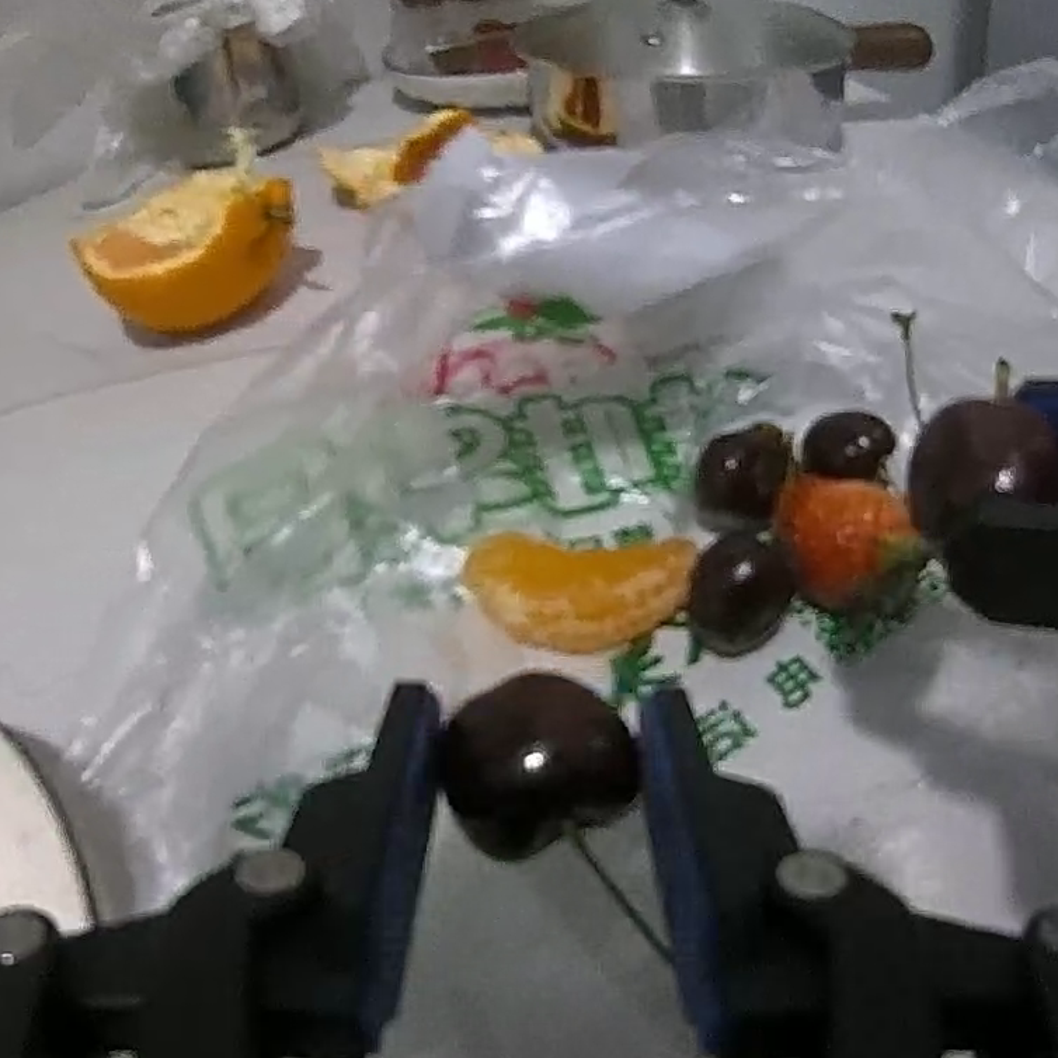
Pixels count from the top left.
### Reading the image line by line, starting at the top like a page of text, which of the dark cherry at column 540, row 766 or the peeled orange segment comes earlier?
the peeled orange segment

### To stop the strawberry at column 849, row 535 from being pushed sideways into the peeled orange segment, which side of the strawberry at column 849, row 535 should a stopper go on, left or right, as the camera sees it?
left

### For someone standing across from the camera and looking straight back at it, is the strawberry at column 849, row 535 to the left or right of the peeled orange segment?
left

